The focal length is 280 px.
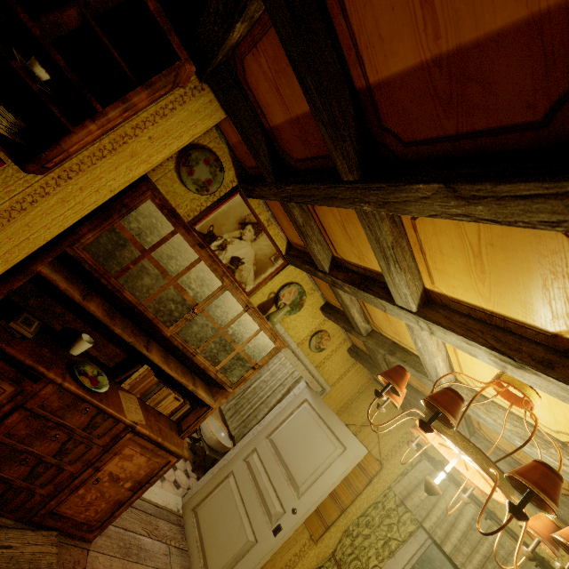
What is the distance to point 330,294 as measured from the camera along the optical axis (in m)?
3.12

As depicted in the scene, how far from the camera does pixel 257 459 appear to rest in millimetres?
3379

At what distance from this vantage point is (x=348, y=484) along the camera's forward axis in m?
3.44

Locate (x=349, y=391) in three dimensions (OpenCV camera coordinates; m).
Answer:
(0.95, 1.55, 4.12)

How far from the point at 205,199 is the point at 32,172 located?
1260 mm

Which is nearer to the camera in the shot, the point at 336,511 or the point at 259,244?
the point at 259,244

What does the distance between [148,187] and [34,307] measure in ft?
4.04

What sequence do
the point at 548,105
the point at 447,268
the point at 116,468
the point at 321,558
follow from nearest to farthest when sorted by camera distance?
the point at 548,105
the point at 447,268
the point at 116,468
the point at 321,558

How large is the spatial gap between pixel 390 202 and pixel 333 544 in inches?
148

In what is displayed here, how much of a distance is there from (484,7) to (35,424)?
9.24 ft

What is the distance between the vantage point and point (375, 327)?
2.68m

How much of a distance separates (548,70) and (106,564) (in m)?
3.71

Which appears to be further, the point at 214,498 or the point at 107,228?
the point at 214,498

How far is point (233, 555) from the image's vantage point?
2.76 meters

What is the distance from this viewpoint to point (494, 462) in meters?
1.22

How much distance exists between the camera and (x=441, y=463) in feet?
9.94

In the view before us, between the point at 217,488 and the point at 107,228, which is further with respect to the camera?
the point at 217,488

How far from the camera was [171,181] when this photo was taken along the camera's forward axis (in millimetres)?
2309

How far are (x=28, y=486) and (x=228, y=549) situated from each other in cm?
194

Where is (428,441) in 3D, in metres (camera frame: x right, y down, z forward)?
(0.92, 1.00, 1.81)

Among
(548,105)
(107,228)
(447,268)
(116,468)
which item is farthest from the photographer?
(116,468)

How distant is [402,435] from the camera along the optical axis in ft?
11.7

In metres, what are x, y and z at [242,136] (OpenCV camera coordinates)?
(-0.27, -0.95, 1.82)
